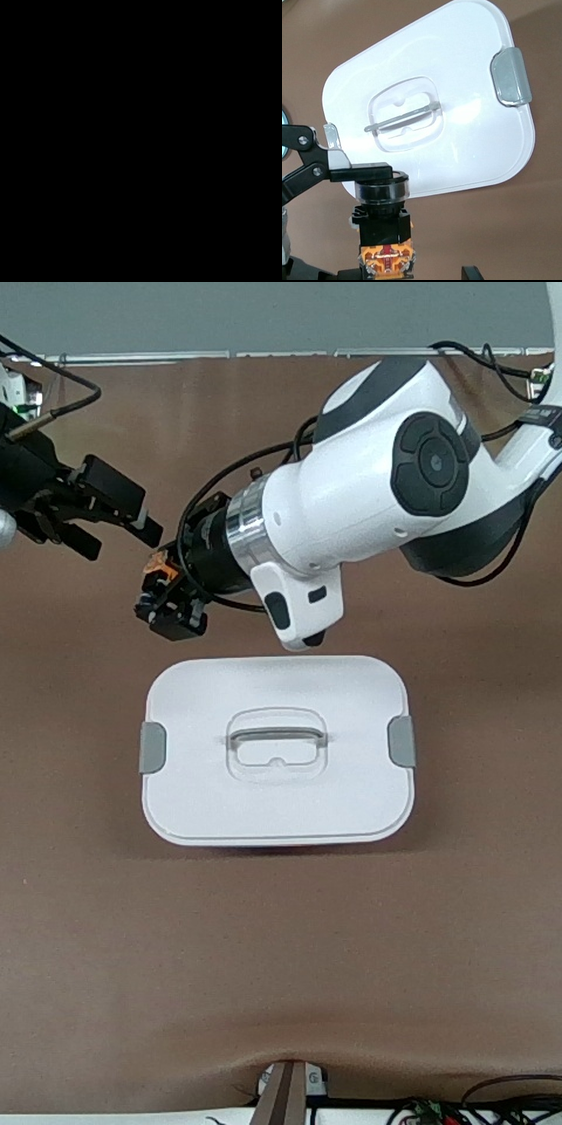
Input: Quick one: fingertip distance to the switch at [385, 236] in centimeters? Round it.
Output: That's about 4 centimetres.
